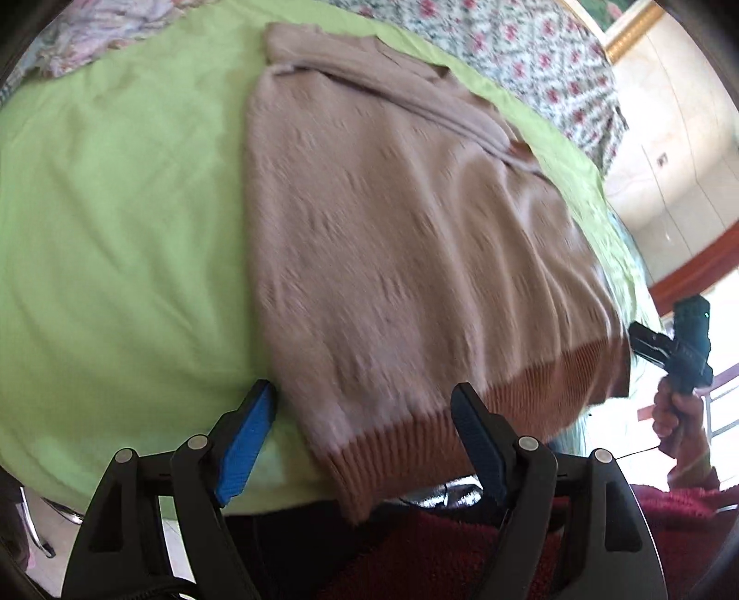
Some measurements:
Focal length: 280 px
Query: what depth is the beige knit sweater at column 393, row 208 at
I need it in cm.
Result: About 16.4 centimeters.
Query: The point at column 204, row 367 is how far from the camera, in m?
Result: That's 0.097 meters.
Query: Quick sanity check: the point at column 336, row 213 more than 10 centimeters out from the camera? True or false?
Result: True
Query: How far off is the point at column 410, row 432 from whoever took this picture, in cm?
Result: Looks like 12.5 centimeters.
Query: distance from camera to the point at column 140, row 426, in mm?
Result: Somewhere near 77 millimeters.
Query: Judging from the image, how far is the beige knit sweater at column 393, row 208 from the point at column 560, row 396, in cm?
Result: Best guess: 19.5 centimeters.
